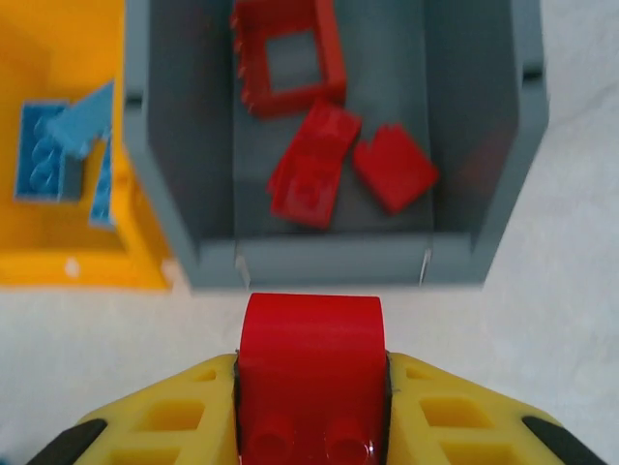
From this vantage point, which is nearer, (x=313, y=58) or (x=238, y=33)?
(x=238, y=33)

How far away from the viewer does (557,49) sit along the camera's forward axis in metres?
0.243

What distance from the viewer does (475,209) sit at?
171mm

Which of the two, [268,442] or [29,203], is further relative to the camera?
[29,203]

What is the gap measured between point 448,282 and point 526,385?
0.101 meters

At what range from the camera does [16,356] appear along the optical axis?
0.257 meters

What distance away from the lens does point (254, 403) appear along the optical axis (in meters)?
0.077

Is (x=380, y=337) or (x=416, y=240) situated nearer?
(x=380, y=337)

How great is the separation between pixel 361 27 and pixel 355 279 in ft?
0.558

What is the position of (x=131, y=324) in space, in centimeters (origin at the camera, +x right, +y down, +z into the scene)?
(-11.6, 6.0, 25.2)

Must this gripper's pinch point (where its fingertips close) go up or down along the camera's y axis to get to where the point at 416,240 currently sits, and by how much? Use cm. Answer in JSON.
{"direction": "up", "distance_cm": 3.2}

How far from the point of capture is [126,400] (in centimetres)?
6.9

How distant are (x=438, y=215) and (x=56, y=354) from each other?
26.6cm

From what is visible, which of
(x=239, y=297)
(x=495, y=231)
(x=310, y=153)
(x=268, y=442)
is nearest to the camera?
(x=268, y=442)

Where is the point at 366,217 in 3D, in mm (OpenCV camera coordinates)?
(39, -10, 241)

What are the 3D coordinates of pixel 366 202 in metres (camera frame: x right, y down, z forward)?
(0.039, -0.020, 0.241)

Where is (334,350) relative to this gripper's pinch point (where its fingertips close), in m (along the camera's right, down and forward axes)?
(0.005, -0.011, -0.014)

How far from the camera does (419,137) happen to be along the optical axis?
9.53 inches

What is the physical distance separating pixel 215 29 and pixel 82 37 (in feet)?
0.327

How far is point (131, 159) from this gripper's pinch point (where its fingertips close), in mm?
104

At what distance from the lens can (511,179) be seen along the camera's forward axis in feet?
0.473

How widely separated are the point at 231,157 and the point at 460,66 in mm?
142

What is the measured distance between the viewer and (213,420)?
6.2cm

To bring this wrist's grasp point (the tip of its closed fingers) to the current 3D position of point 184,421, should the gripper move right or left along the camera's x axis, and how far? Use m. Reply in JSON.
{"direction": "left", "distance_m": 0.024}

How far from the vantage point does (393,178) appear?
0.210m

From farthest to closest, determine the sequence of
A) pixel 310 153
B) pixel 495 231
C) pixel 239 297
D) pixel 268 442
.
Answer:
pixel 239 297 > pixel 310 153 > pixel 495 231 > pixel 268 442

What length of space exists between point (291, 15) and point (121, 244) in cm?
18.6
